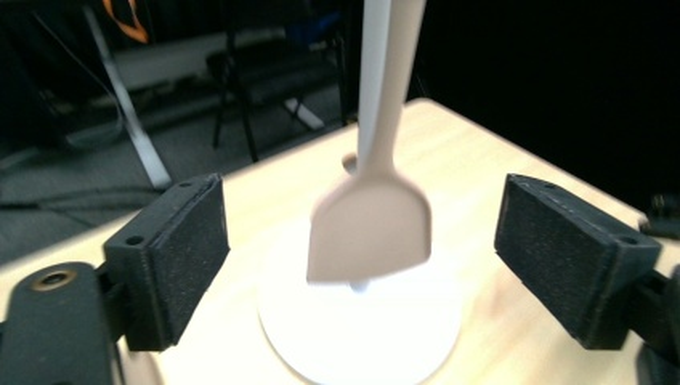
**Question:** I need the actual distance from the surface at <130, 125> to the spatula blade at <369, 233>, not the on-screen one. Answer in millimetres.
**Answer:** Around 1661 mm.

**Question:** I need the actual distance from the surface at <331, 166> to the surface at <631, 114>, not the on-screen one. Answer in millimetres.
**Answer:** Around 1012 mm.

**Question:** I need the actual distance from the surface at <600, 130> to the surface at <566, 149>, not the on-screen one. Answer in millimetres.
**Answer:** Around 126 mm.

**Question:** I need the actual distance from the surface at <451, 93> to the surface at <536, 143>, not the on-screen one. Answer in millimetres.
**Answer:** Around 423 mm.

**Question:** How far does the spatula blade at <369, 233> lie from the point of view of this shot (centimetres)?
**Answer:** Somewhere near 24.3 cm.

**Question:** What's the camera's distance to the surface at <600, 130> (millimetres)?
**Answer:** Maybe 1099 mm.

